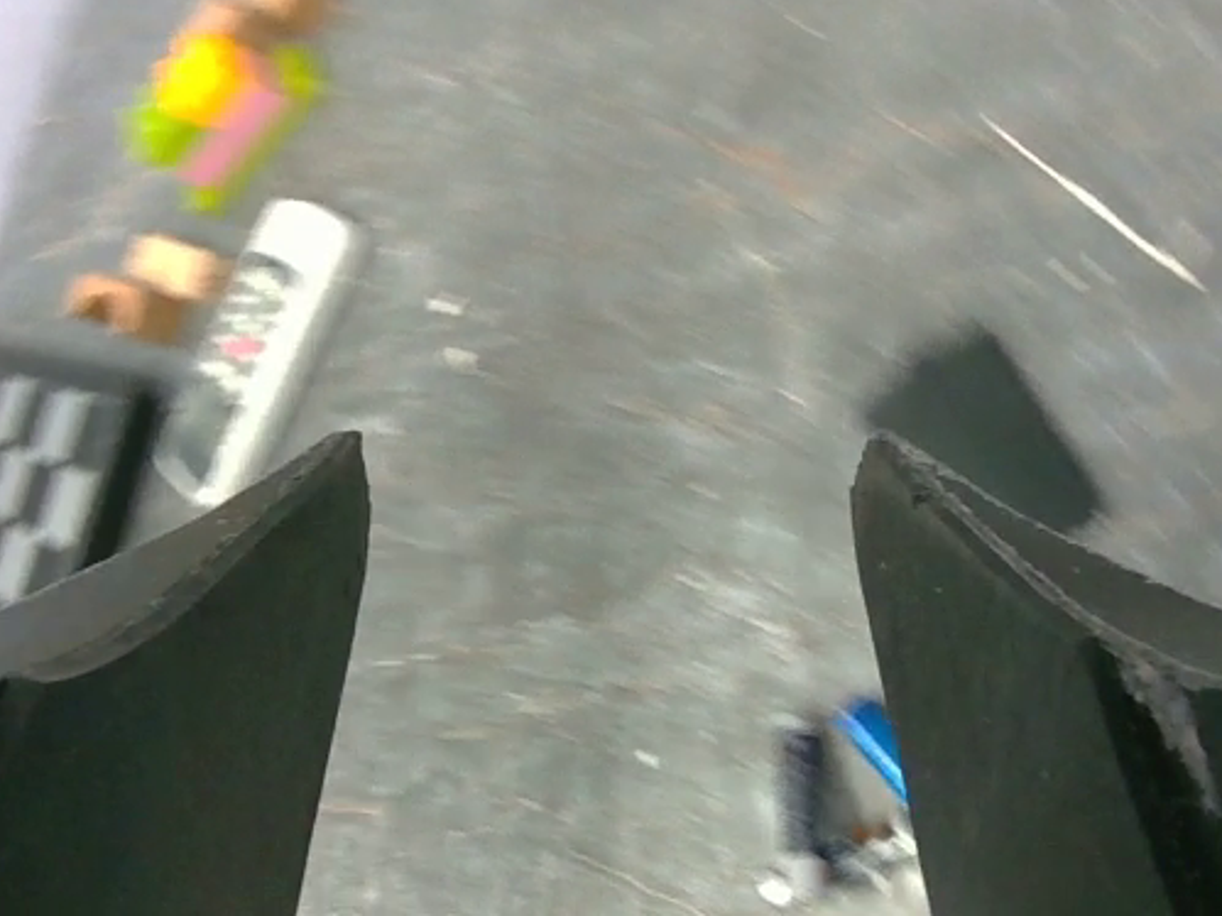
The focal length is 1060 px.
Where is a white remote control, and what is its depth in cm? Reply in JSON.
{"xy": [285, 292], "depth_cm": 44.5}
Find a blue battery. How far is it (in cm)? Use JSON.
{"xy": [860, 721], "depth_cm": 25.3}
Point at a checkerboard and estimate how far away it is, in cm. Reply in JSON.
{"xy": [18, 437], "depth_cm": 55.9}
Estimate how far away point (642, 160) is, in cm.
36.1
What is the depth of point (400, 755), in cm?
35.2
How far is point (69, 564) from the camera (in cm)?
48.8
